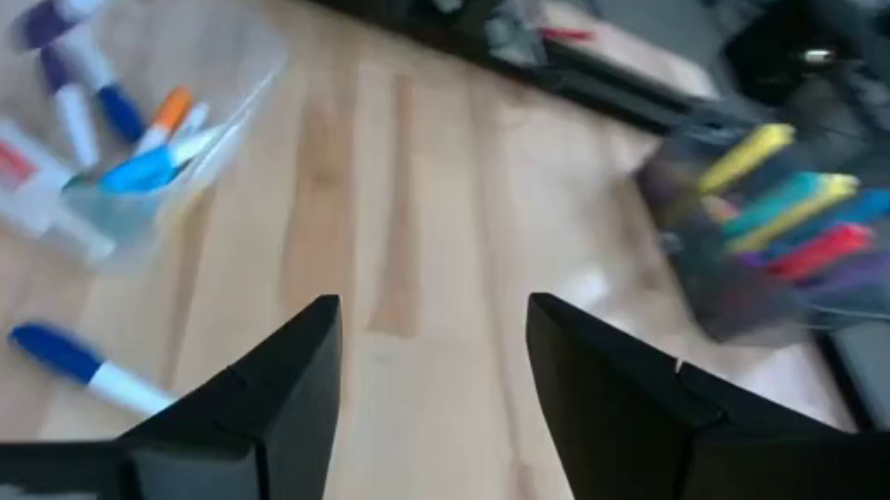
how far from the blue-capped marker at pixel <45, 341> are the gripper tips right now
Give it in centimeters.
20.7
